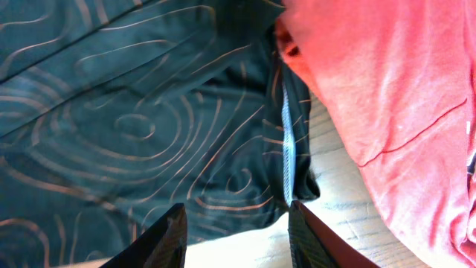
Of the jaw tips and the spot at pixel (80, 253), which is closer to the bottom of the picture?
the spot at pixel (80, 253)
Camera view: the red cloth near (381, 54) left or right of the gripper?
right
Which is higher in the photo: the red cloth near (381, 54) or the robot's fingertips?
the red cloth near (381, 54)
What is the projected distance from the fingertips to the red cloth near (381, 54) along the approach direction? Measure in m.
0.087 metres
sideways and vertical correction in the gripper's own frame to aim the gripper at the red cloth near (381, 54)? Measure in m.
right 0.091 metres, then up 0.053 metres
